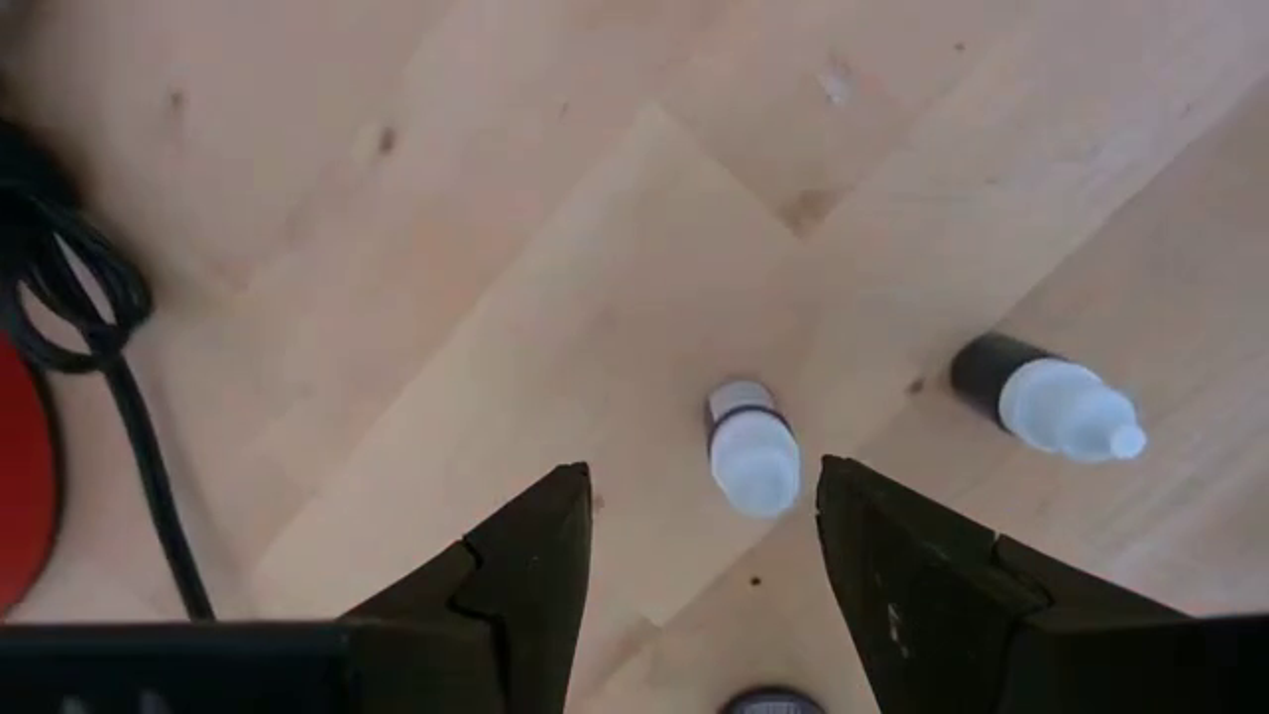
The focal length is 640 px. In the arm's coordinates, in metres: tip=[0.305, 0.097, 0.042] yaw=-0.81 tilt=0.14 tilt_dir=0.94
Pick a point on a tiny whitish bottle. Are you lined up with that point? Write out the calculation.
Tiny whitish bottle: at (754, 447)
Where the gripper would land: (686, 395)
Error right in the picture ≈ 0.012 m
Error up in the picture ≈ -0.002 m
Picture right, in the arm's axes = (cos(yaw), sin(yaw)) = (cos(-0.81), sin(-0.81)) = (0.689, -0.724)
Picture up, in the arm's axes = (-sin(yaw), cos(yaw)) = (0.724, 0.689)
Move = error right * picture right + error up * picture up = 0.012 * (0.689, -0.724) + (-0.002) * (0.724, 0.689) = (0.007, -0.010) m
Goal = tip + move = (0.305, 0.097) + (0.007, -0.010) = (0.312, 0.087) m
Distance to move = sqrt(0.007^2 + (-0.010)^2) = 0.012 m
Lined up (within 0.02 m)? 0.012 < 0.02, so yes
